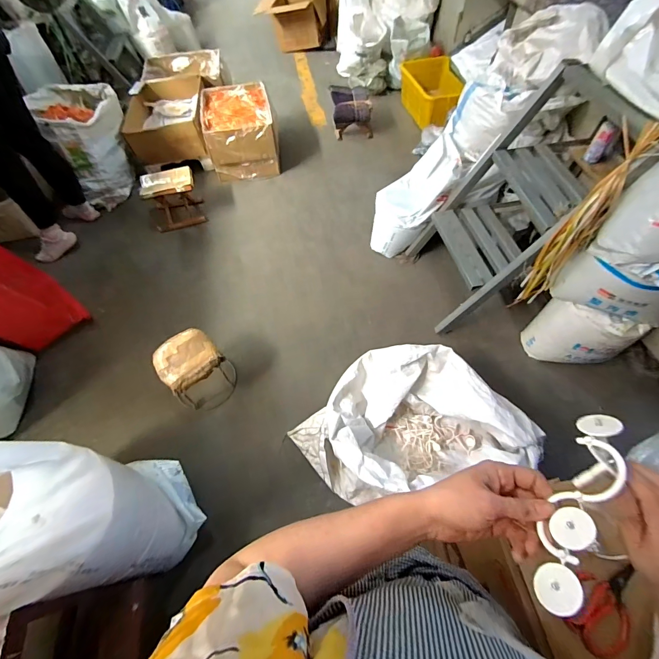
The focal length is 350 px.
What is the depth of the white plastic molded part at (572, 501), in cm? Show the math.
Endpoints: (590, 414), (575, 617)
Physical size ≈ 17.8 cm
Size in pixels = √((590 − 575)² + (617 − 414)²) = 204 px
Distance = focal length × physical size ÷ size in pixels = 350 × 17.8 ÷ 204 = 30.5 cm
